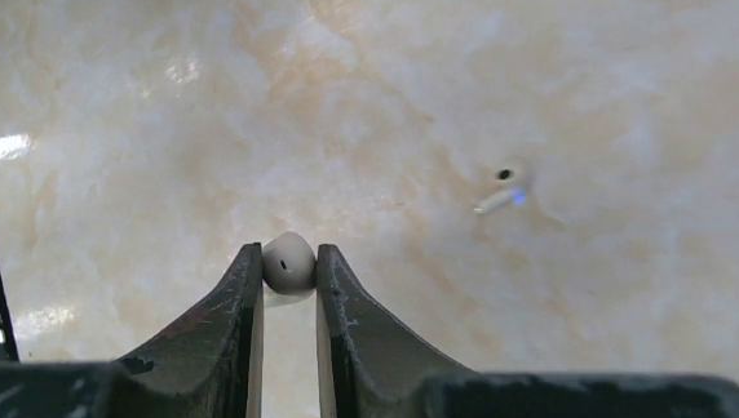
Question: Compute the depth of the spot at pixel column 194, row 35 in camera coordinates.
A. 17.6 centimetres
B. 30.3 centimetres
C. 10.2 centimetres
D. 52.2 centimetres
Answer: B.

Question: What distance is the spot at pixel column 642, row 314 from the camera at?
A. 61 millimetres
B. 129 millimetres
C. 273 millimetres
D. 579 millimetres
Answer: C.

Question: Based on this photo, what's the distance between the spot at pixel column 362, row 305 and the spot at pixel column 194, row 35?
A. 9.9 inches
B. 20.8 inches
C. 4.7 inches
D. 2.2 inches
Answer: A.

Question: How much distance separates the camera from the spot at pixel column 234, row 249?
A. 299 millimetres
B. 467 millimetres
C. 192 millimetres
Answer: A.

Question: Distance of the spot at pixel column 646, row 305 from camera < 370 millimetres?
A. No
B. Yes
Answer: B.

